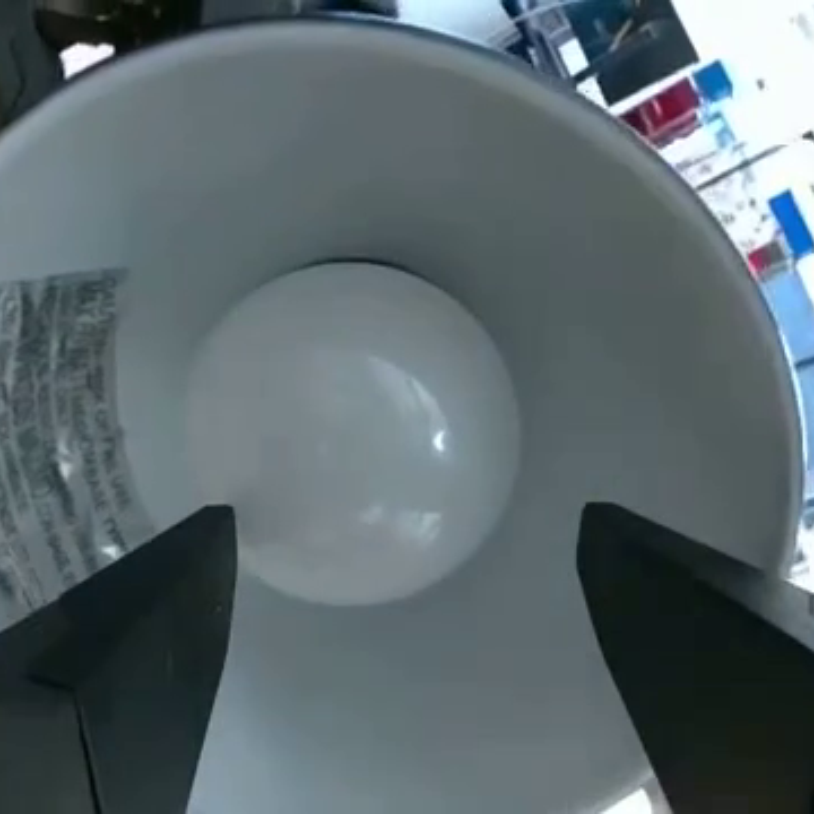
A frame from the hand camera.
Please find the distance between the lightbulb and the gripper's fingertips.
approximately 1.3 inches

